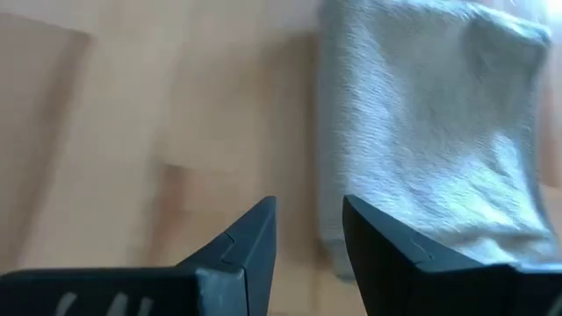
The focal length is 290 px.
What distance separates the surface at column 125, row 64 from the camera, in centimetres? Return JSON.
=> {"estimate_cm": 14.4}
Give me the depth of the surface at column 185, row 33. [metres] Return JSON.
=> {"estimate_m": 0.155}
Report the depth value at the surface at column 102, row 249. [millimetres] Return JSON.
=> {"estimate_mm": 126}
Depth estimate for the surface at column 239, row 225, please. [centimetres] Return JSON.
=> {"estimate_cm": 7.8}
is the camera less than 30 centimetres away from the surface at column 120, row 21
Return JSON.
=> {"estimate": true}
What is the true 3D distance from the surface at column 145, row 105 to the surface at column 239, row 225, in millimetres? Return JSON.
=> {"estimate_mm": 97}
